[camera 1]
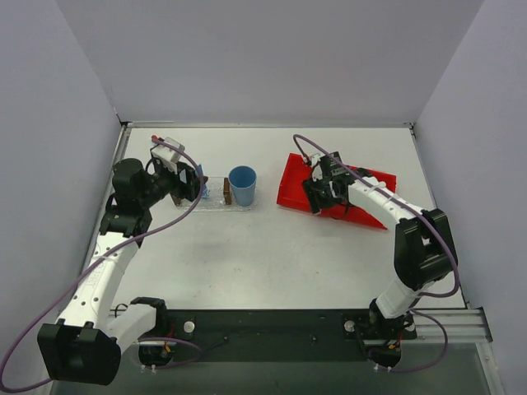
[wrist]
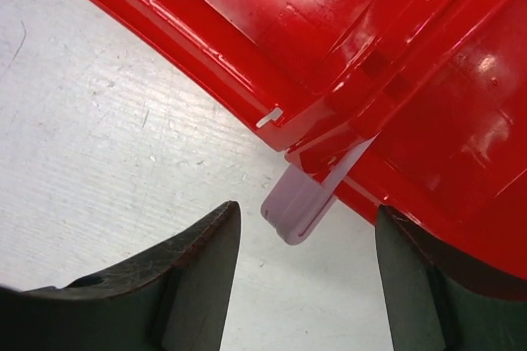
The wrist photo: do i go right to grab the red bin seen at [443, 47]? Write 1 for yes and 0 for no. 1
